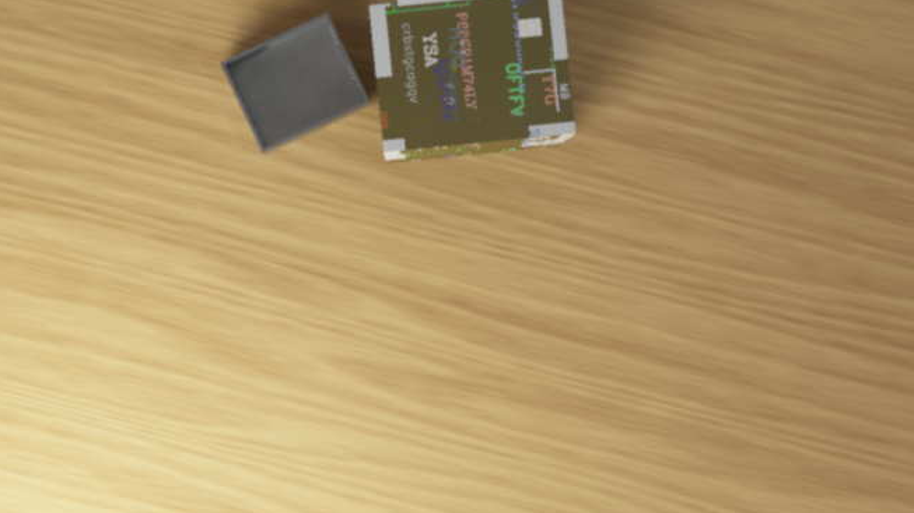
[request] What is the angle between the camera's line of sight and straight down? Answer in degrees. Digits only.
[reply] 2
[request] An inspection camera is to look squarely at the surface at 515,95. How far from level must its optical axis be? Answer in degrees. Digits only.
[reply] 90
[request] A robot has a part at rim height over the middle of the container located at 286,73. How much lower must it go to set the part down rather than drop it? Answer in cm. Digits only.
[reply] 1.7
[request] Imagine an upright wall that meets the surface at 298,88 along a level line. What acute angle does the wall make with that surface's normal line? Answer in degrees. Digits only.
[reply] 0
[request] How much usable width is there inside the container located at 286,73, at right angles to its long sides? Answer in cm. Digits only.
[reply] 5.7
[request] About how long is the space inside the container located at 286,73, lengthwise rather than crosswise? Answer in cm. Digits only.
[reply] 6.9
